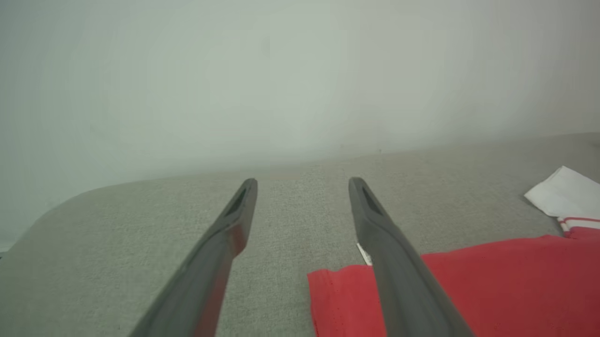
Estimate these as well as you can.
farther target (the point at [550, 141], the red hem located at [492, 290]): point at [550, 141]
the pale wall located at [281, 84] camera range (cm): 41.3
the point at [260, 304] depth value (cm): 18.0
measured depth of the point at [278, 147] (cm): 49.0
